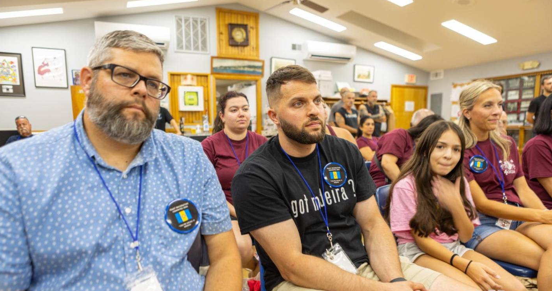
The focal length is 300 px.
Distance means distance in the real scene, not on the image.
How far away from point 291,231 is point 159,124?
513cm

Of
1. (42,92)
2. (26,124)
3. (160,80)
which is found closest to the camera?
(160,80)

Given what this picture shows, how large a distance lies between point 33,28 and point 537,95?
34.9 feet

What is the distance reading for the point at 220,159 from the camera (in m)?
2.36

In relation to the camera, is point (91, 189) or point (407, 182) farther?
point (407, 182)

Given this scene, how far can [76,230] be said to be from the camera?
2.78ft

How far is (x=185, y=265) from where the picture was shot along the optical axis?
1.02 m

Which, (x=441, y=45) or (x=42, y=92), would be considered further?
(x=441, y=45)

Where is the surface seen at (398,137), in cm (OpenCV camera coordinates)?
(102, -7, 246)

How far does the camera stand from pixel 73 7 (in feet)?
16.9

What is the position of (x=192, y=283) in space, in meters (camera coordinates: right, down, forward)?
(-0.29, 0.47, 1.02)

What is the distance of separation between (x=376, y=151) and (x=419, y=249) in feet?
3.76

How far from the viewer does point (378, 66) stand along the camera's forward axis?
8824mm

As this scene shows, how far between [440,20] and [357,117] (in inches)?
109

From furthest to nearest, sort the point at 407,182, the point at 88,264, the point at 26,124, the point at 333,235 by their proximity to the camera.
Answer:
the point at 26,124
the point at 407,182
the point at 333,235
the point at 88,264

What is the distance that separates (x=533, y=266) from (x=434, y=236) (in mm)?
517

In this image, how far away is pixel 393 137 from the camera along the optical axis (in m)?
2.47

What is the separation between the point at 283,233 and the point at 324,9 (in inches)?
264

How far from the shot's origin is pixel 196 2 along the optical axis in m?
6.56

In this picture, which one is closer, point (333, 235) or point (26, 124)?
point (333, 235)

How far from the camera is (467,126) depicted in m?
2.12

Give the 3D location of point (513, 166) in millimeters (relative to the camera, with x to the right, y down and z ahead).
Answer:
(1622, 146, 2025)

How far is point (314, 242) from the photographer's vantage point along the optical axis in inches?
51.6
